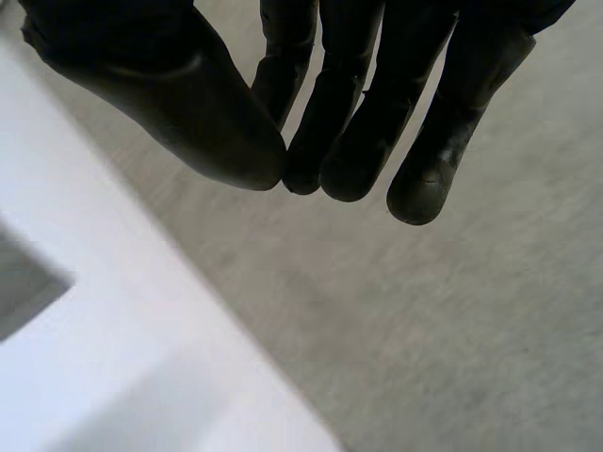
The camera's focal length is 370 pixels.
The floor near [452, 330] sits 65 centimetres from the camera.
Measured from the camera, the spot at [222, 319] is 72 centimetres away.
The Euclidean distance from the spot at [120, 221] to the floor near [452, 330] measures 64 centimetres.
